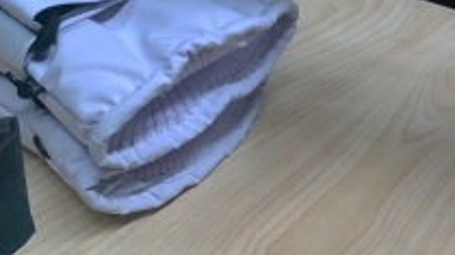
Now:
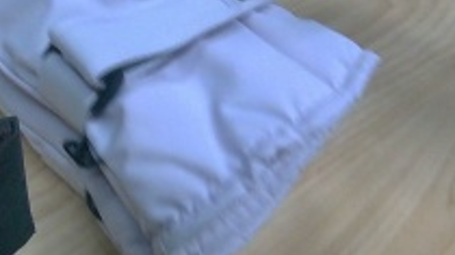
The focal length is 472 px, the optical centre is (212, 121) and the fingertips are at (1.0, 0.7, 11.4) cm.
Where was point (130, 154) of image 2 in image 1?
[63, 70]
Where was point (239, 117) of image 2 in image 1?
[162, 37]
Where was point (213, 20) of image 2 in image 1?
out of view
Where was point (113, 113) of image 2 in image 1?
[52, 50]
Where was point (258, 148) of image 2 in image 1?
[177, 47]
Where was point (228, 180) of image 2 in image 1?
[152, 74]
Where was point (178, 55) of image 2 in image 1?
[113, 10]
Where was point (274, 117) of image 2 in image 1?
[193, 33]
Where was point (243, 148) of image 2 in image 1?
[166, 54]
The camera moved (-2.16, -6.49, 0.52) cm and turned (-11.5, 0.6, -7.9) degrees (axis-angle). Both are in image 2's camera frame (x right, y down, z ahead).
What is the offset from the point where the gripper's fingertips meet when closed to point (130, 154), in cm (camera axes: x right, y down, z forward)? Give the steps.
In image 1: (63, 70)
Lens distortion: small
Without the rotation = (63, 70) rotated by (11.5, -0.6, 7.9) degrees = (66, -51)
Shift in y = -51 - 154 = -205 px
Pixels from centre = -51 - 121 = -172 px
Depth = (focal length × move down - pixels from centre × move ahead) / shift = (472 × (-6.49) - (-172) × 0.52) / (-205) = (-3063.28 - (-89.44)) / (-205) = -2973.84 / (-205) = 14.5 cm
Right of the camera = (x - centre x) × depth / focal length = (130 - 212) × 14.5 / 472 = -2.5 cm
Down from the camera = (y - centre y) × depth / focal length = (154 - 121) × 14.5 / 472 = 1.0 cm
Offset = (right, down, depth) - fingertips = (-2.5, 1.0, 14.5) - (1.0, 0.7, 11.4) = (-3.5, 0.3, 3.1) cm
Between the fingers? no
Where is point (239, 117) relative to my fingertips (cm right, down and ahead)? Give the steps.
In image 1: (162, 37)
Lens distortion: small
Without the rotation = (162, 37) rotated by (11.5, -0.6, 7.9) degrees = (173, -73)
Shift in y = -73 - 117 = -190 px
Pixels from centre = -73 - 121 = -194 px
Depth = (focal length × move down - pixels from centre × move ahead) / shift = (472 × (-6.49) - (-194) × 0.52) / (-190) = (-3063.28 - (-100.88)) / (-190) = -2962.4 / (-190) = 15.6 cm
Right of the camera = (x - centre x) × depth / focal length = (239 - 212) × 15.6 / 472 = 0.9 cm
Down from the camera = (y - centre y) × depth / focal length = (117 - 121) × 15.6 / 472 = -0.1 cm
Offset = (right, down, depth) - fingertips = (0.9, -0.1, 15.6) - (1.0, 0.7, 11.4) = (-0.1, -0.8, 4.2) cm
Between the fingers? no
